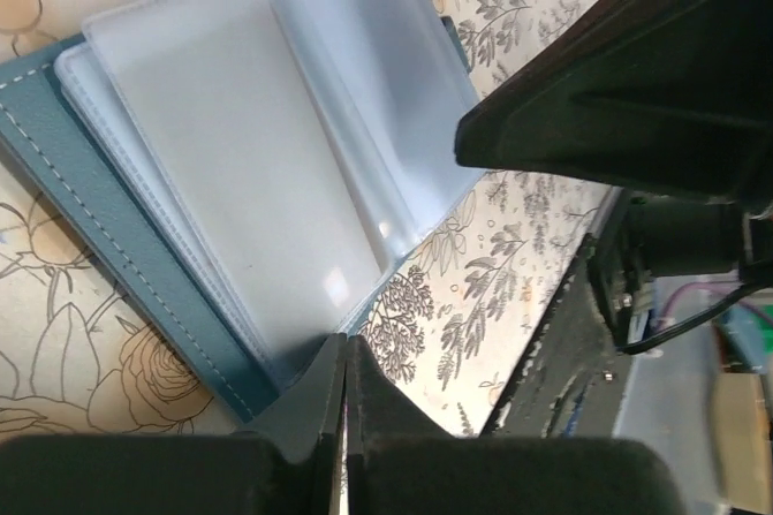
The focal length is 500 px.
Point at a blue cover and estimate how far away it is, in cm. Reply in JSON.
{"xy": [21, 103], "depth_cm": 9.0}
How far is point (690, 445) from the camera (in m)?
0.533
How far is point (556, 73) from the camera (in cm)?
13.5
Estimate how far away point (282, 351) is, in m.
0.131
